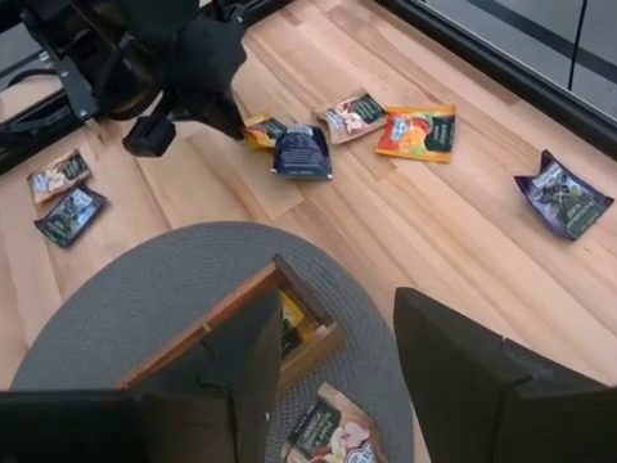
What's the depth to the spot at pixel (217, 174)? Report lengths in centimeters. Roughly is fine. 48 centimeters
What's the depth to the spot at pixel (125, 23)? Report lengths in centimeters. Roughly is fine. 30 centimeters
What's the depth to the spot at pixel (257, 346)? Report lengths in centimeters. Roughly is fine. 7 centimeters
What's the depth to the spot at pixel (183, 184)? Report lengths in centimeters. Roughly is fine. 48 centimeters
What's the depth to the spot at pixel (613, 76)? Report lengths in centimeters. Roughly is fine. 148 centimeters
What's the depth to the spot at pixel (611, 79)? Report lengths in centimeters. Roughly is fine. 147 centimeters
